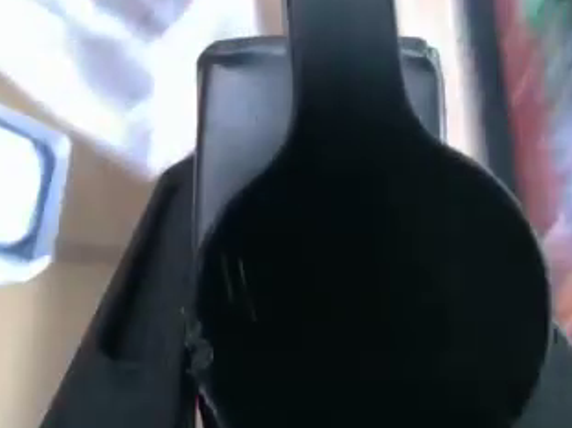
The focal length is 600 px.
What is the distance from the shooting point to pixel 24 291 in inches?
15.12

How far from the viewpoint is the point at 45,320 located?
1.296 ft

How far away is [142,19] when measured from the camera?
483 mm

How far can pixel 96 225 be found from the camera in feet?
1.482

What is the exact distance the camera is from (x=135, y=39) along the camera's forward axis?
0.482 meters

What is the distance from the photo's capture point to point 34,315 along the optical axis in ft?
1.272

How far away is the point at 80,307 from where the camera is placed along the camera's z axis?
0.425 metres
